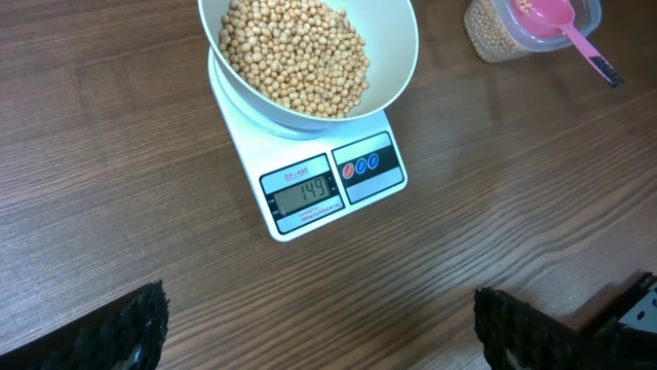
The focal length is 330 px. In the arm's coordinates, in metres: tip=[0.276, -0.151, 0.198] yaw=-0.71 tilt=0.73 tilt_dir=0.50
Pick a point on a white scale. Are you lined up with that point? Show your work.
White scale: at (320, 171)
Spot straight below the gripper: (255, 272)
Error right in the picture ≈ 0.053 m
Error up in the picture ≈ 0.092 m
Picture right, in the arm's axes = (cos(yaw), sin(yaw)) = (cos(-0.71), sin(-0.71)) = (0.758, -0.652)
Picture up, in the arm's axes = (-sin(yaw), cos(yaw)) = (0.652, 0.758)
Move = error right × picture right + error up × picture up = 0.053 × (0.758, -0.652) + 0.092 × (0.652, 0.758) = (0.100, 0.035) m
New position = tip + move = (0.276, -0.151) + (0.100, 0.035) = (0.376, -0.116) m
Distance to move = √(0.100² + 0.035²) = 0.106 m
Lined up (within 0.02 m)? 0.106 ≥ 0.02, so no
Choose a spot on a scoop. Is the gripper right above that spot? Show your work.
Scoop: at (559, 20)
Spot straight below the gripper: (255, 272)
Error right in the picture ≈ 0.323 m
Error up in the picture ≈ 0.281 m
Picture right, in the arm's axes = (cos(yaw), sin(yaw)) = (cos(-0.71), sin(-0.71)) = (0.758, -0.652)
Picture up, in the arm's axes = (-sin(yaw), cos(yaw)) = (0.652, 0.758)
Move = error right × picture right + error up × picture up = 0.323 × (0.758, -0.652) + 0.281 × (0.652, 0.758) = (0.428, 0.002) m
New position = tip + move = (0.276, -0.151) + (0.428, 0.002) = (0.704, -0.149) m
Distance to move = √(0.428² + 0.002²) = 0.428 m
Lined up (within 0.02 m)? 0.428 ≥ 0.02, so no
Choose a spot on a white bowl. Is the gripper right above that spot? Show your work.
White bowl: at (382, 19)
Spot straight below the gripper: (255, 272)
Error right in the picture ≈ 0.093 m
Error up in the picture ≈ 0.221 m
Picture right, in the arm's axes = (cos(yaw), sin(yaw)) = (cos(-0.71), sin(-0.71)) = (0.758, -0.652)
Picture up, in the arm's axes = (-sin(yaw), cos(yaw)) = (0.652, 0.758)
Move = error right × picture right + error up × picture up = 0.093 × (0.758, -0.652) + 0.221 × (0.652, 0.758) = (0.215, 0.107) m
New position = tip + move = (0.276, -0.151) + (0.215, 0.107) = (0.491, -0.044) m
Distance to move = √(0.215² + 0.107²) = 0.240 m
Lined up (within 0.02 m)? 0.240 ≥ 0.02, so no
